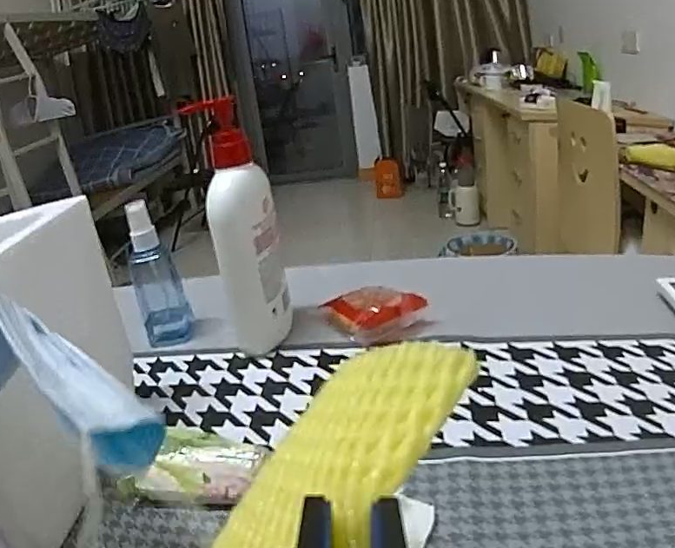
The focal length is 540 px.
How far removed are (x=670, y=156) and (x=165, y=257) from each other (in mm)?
928

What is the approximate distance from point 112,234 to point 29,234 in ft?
10.092

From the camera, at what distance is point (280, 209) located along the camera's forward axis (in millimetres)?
3510

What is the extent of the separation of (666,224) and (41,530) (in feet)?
3.045

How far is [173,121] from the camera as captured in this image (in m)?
3.658

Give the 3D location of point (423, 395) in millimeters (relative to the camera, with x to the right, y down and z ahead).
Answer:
(22, 30, 130)

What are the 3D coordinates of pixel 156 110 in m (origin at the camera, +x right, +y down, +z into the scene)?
(-1.346, -1.279, 3.762)

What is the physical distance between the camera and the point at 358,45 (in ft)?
12.041

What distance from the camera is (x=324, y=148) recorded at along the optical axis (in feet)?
13.145

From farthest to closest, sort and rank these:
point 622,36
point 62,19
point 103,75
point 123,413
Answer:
1. point 103,75
2. point 62,19
3. point 622,36
4. point 123,413

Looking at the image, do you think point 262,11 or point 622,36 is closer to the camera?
point 622,36

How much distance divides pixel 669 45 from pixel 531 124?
637 millimetres

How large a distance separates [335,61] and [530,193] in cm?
242.5

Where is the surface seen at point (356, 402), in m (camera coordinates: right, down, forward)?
(0.005, 0.033, 0.135)

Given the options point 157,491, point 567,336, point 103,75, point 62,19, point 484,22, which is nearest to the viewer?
point 157,491

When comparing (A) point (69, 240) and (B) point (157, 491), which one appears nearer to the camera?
(B) point (157, 491)

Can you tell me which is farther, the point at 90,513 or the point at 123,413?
the point at 90,513

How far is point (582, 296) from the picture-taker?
0.445 metres

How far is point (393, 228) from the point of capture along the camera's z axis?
112.83 inches

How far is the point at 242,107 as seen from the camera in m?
3.869

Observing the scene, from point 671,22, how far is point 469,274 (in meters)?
1.675

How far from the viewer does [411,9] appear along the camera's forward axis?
3.363 meters

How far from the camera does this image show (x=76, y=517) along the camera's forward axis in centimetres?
27.2
